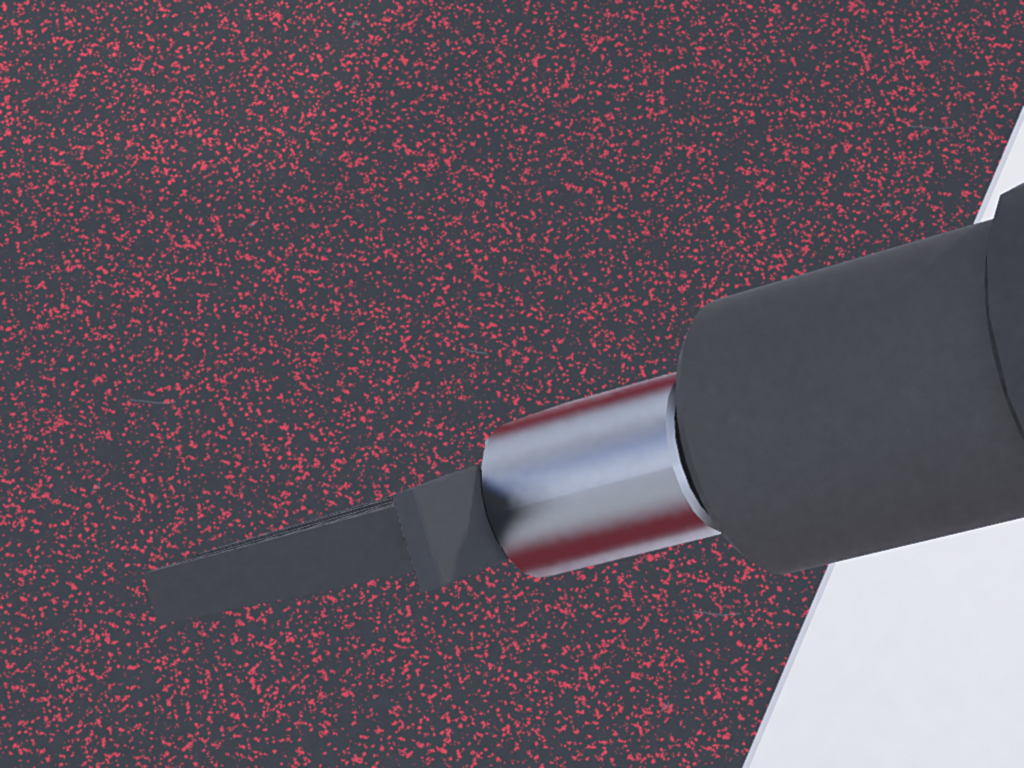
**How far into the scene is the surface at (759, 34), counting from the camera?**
1.74 metres

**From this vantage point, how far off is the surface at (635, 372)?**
1.63 metres

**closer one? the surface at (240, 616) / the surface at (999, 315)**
The surface at (999, 315)

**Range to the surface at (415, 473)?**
1.61 metres

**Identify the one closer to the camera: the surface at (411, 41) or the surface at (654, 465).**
The surface at (654, 465)

